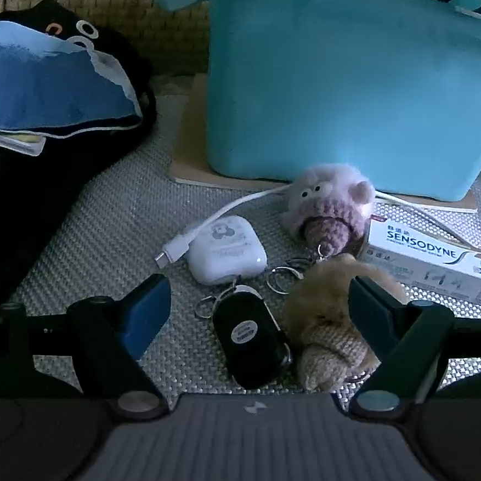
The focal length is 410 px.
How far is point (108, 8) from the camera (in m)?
0.413
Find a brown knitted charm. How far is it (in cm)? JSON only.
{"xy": [333, 334], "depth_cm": 16.7}
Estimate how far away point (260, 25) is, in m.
0.217
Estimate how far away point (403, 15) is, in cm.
19.9
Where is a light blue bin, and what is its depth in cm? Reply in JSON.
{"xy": [352, 79], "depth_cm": 23.9}
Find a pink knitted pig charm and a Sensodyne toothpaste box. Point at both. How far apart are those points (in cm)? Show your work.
Pink knitted pig charm: at (328, 208), depth ≈ 22.7 cm
Sensodyne toothpaste box: at (448, 262), depth ≈ 22.5 cm
Difference across the image ≈ 8.3 cm
Depth difference = 22.7 - 22.5 = 0.2 cm
Distance = √(difference across the image² + depth difference²) = √(8.3² + 0.2²) = 8.3 cm
